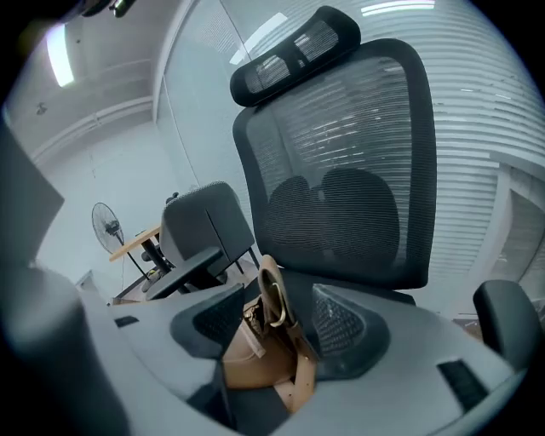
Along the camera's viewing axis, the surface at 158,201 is 1.617 m out.
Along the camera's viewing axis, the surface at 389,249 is 0.198 m out.
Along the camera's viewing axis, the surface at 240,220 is 0.636 m out.
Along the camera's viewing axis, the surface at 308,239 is 0.312 m out.
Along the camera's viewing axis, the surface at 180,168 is 1.283 m out.
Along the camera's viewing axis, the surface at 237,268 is 1.249 m out.
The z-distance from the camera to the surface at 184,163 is 1.159 m.
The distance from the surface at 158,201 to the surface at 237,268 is 1.686 m.
